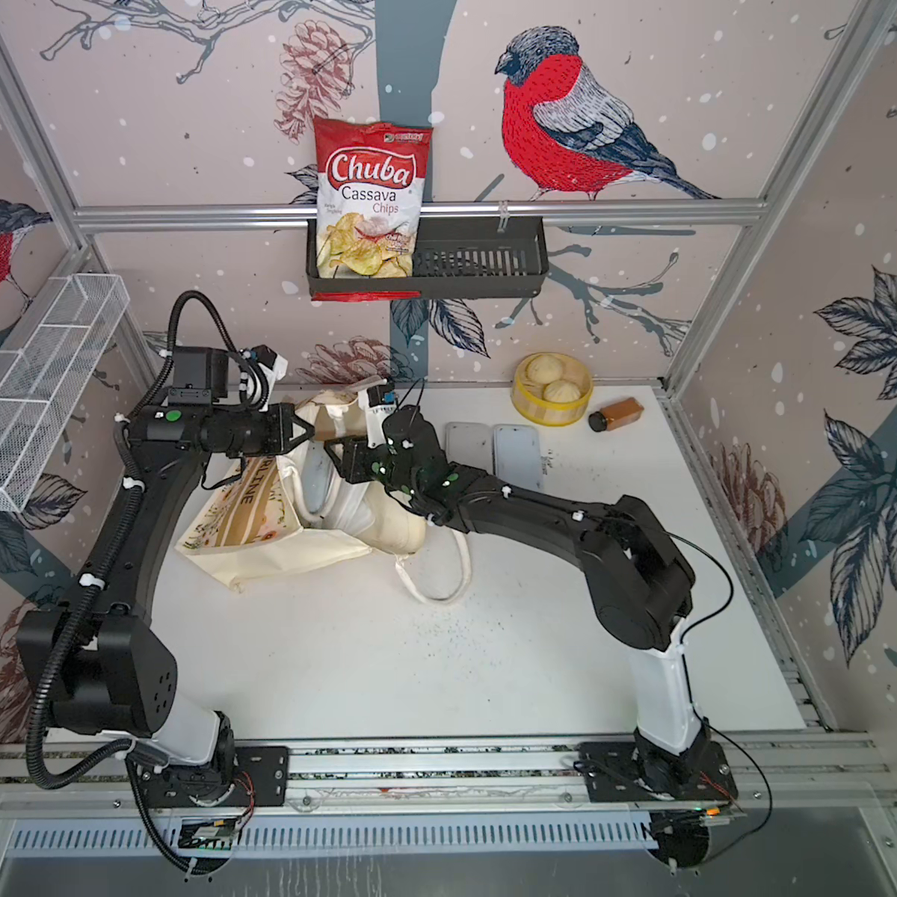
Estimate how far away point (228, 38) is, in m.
0.783
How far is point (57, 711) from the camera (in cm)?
44.6
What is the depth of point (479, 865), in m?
0.688
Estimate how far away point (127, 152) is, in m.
0.886
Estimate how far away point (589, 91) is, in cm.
83.8
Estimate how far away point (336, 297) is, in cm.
94.4
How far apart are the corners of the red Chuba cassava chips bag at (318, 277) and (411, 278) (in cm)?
15.7
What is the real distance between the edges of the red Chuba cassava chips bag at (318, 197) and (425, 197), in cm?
17.1
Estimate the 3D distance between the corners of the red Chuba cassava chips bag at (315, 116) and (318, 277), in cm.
23.9
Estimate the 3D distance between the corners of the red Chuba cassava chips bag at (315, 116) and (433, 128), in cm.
18.4
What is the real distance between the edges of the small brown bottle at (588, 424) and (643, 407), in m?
0.127
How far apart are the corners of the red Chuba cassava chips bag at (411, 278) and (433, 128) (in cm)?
22.9
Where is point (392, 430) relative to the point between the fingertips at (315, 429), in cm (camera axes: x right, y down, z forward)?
11.1, 0.1, -8.1
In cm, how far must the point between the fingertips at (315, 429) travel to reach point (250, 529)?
17.7
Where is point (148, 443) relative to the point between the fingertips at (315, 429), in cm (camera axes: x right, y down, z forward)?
-13.6, 1.5, -25.0
